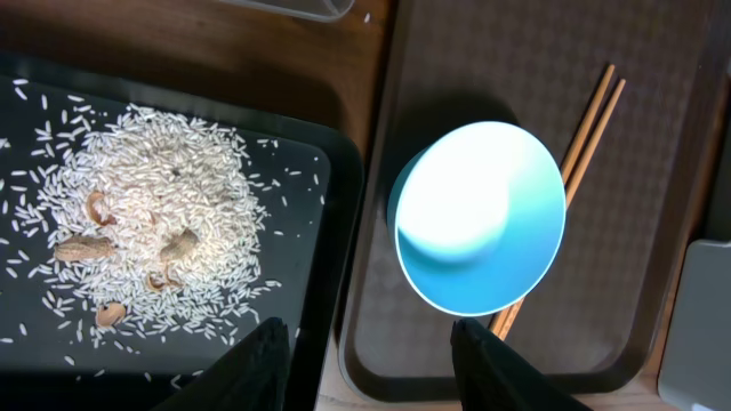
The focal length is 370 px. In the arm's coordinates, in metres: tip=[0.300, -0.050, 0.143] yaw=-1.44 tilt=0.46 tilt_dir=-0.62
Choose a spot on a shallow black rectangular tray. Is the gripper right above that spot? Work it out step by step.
Shallow black rectangular tray: pixel (305, 257)
Going straight down, the gripper lands at: (292, 230)
Gap right in the picture ≈ 0.009 m
Gap up in the picture ≈ -0.018 m
Picture right, in the arm's axes = (cos(yaw), sin(yaw)) = (cos(-1.44), sin(-1.44)) = (0.130, -0.991)
Picture up, in the arm's axes = (-sin(yaw), cos(yaw)) = (0.991, 0.130)
Move = gap right · picture right + gap up · picture up = 0.009 · (0.130, -0.991) + (-0.018) · (0.991, 0.130) = (-0.017, -0.011) m
New position = tip + move = (0.300, -0.050) + (-0.017, -0.011) = (0.283, -0.061) m
Distance to move = √((-0.017)² + (-0.011)²) = 0.02025 m
Lined up (within 0.02 m)? 0.02025 ≥ 0.02, so no
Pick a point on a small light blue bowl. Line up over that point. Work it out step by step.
Small light blue bowl: pixel (475, 216)
Going straight down, the gripper lands at: (292, 230)
Gap right in the picture ≈ 0.130 m
Gap up in the picture ≈ 0.005 m
Picture right, in the arm's axes = (cos(yaw), sin(yaw)) = (cos(-1.44), sin(-1.44)) = (0.130, -0.991)
Picture up, in the arm's axes = (-sin(yaw), cos(yaw)) = (0.991, 0.130)
Move = gap right · picture right + gap up · picture up = 0.130 · (0.130, -0.991) + 0.005 · (0.991, 0.130) = (0.022, -0.128) m
New position = tip + move = (0.300, -0.050) + (0.022, -0.128) = (0.322, -0.178) m
Distance to move = √(0.022² + (-0.128)²) = 0.130 m
Lined up before moving (within 0.02 m)? 0.130 ≥ 0.02, so no
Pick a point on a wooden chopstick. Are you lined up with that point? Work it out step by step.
Wooden chopstick: pixel (572, 175)
Going straight down, the gripper lands at: (292, 230)
Gap right in the picture ≈ 0.221 m
Gap up in the picture ≈ 0.034 m
Picture right, in the arm's axes = (cos(yaw), sin(yaw)) = (cos(-1.44), sin(-1.44)) = (0.130, -0.991)
Picture up, in the arm's axes = (-sin(yaw), cos(yaw)) = (0.991, 0.130)
Move = gap right · picture right + gap up · picture up = 0.221 · (0.130, -0.991) + 0.034 · (0.991, 0.130) = (0.062, -0.215) m
New position = tip + move = (0.300, -0.050) + (0.062, -0.215) = (0.362, -0.265) m
Distance to move = √(0.062² + (-0.215)²) = 0.224 m
Lined up (within 0.02 m)? 0.224 ≥ 0.02, so no
